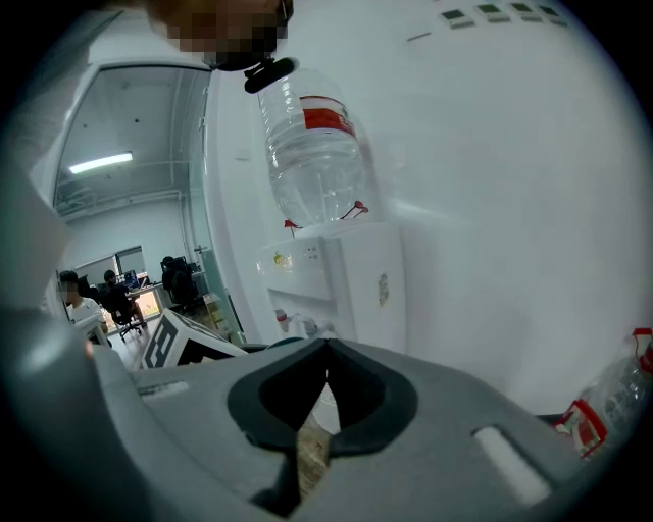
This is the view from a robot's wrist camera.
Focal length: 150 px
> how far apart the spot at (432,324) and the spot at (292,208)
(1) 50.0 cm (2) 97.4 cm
1
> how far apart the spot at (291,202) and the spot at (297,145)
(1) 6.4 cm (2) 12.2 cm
2
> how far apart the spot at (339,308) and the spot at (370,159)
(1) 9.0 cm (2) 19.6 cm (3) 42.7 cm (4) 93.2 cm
3
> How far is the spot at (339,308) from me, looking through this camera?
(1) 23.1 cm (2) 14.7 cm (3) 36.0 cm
1
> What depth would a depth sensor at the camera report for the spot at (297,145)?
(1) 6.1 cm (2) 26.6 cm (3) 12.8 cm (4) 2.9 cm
2
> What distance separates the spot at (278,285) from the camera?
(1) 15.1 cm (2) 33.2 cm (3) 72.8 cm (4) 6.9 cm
2
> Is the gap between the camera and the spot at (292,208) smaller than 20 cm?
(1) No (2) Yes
1
